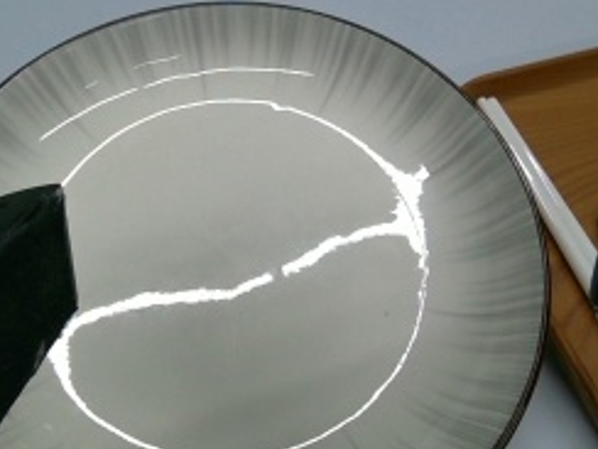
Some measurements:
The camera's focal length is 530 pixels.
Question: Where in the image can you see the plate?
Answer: (229,263)

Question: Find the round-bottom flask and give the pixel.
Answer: I can't see the round-bottom flask here.

